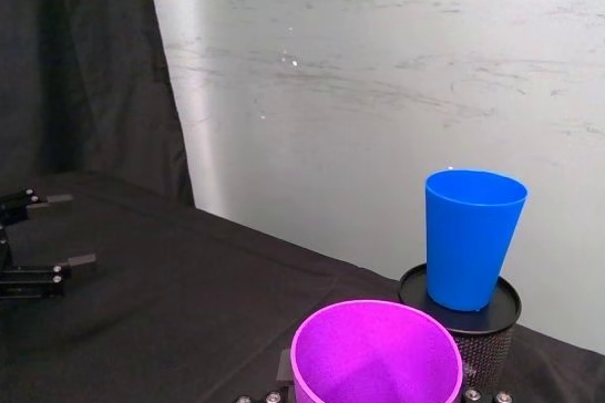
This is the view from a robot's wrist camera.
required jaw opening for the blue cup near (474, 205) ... 5 cm
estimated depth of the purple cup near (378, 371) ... 16 cm
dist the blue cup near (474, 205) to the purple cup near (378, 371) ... 12 cm
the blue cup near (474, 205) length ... 9 cm
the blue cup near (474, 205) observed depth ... 25 cm
